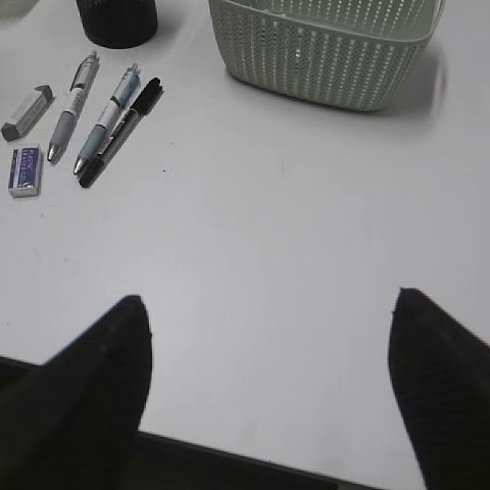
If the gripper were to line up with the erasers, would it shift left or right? left
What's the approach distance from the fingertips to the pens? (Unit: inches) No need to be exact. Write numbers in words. fourteen inches
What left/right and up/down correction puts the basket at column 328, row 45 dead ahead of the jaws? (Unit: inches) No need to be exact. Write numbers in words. two inches right and one inch up
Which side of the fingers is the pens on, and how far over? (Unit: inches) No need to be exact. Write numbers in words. six inches left
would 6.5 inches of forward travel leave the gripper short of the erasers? yes
